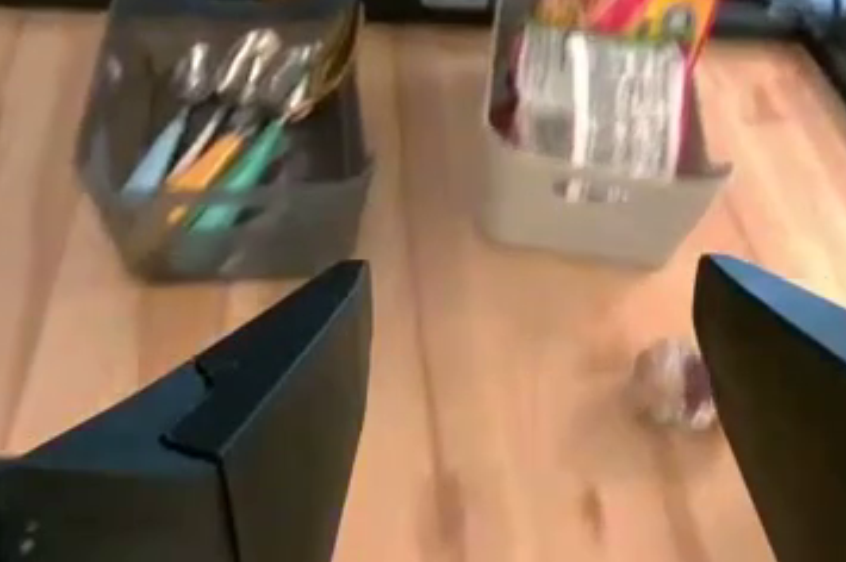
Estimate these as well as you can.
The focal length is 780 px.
Can you confirm the light grey bin at (627, 222) lies to the right of the end effector?
(A) No
(B) Yes
Answer: (B) Yes
With 140 mm more along my pointing direction, would I still be short of the dark grey utensil bin at (294, 234)?
(A) Yes
(B) No
Answer: (A) Yes
Sideways adjustment for the dark grey utensil bin at (294, 234)?
(A) left: 102 mm
(B) right: 102 mm
Answer: (A) left: 102 mm
What distance along the pointing axis separates the jaws from the light grey bin at (627, 222)?
(A) 293 mm
(B) 155 mm
(C) 555 mm
Answer: (A) 293 mm
